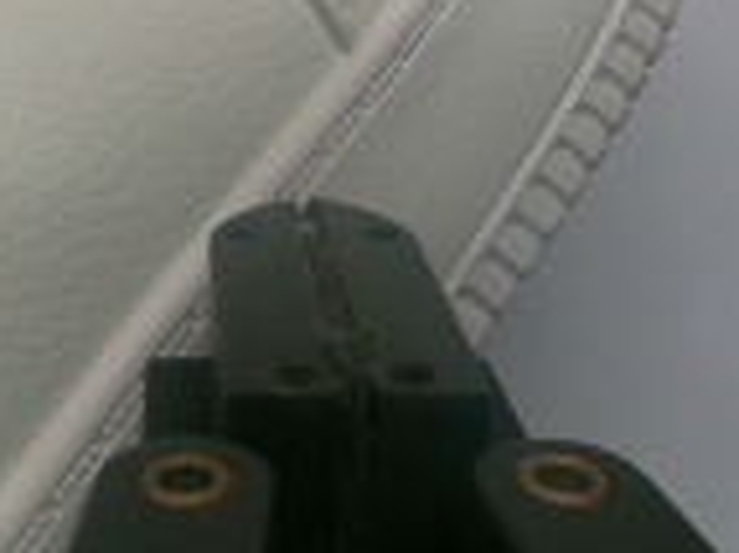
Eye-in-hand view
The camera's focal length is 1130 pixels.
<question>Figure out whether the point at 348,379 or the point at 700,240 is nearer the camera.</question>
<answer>the point at 348,379</answer>
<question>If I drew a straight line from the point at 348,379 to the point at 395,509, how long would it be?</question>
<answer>1.0 centimetres</answer>
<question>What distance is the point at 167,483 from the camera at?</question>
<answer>7.3 centimetres</answer>
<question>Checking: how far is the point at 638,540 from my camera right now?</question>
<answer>6.8 centimetres</answer>
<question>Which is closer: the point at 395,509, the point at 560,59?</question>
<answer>the point at 395,509</answer>
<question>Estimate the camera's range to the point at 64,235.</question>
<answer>11.9 centimetres</answer>
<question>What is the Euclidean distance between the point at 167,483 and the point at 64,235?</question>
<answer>5.4 centimetres</answer>
